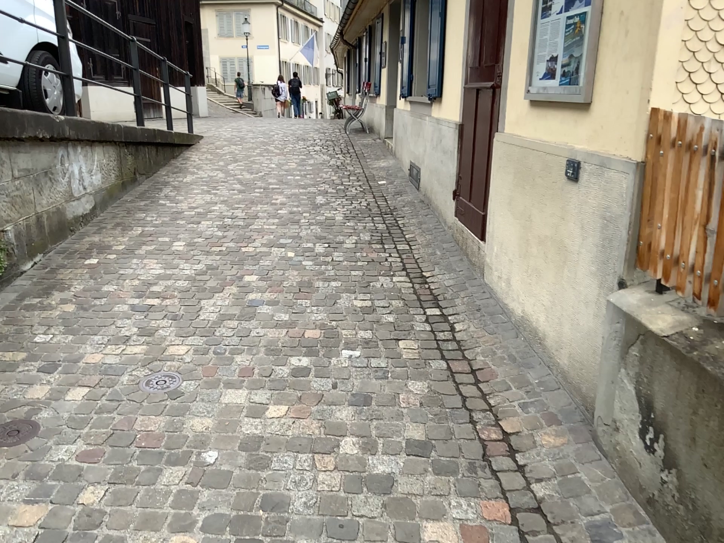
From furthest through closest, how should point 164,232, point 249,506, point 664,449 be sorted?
point 164,232
point 249,506
point 664,449

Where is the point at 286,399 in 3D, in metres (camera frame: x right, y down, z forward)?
(-0.30, 0.55, 2.60)

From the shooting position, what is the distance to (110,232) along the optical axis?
4.91 meters

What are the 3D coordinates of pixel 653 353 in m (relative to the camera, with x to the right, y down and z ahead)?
(0.93, 0.26, 1.88)

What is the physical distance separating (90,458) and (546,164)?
91.1 inches

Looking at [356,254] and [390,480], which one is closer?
[390,480]

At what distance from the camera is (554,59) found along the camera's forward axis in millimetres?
2762

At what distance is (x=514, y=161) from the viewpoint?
331 cm

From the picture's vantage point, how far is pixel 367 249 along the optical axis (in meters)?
4.57

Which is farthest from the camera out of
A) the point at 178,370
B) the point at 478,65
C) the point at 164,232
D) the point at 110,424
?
the point at 164,232

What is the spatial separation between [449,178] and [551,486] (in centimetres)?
318

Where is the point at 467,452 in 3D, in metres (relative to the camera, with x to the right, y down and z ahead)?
(0.42, 0.69, 2.29)

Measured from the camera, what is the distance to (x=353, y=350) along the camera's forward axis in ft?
9.94

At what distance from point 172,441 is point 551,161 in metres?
2.04

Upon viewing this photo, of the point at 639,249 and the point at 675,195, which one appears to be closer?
the point at 675,195

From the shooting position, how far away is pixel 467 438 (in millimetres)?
2373

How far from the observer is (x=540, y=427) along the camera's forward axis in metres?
2.42

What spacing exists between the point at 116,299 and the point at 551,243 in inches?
97.8

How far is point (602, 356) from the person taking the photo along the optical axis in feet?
7.35

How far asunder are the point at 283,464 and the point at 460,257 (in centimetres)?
250

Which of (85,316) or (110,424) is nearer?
(110,424)

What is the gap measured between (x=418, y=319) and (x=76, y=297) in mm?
2041

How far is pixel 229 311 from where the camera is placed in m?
3.46
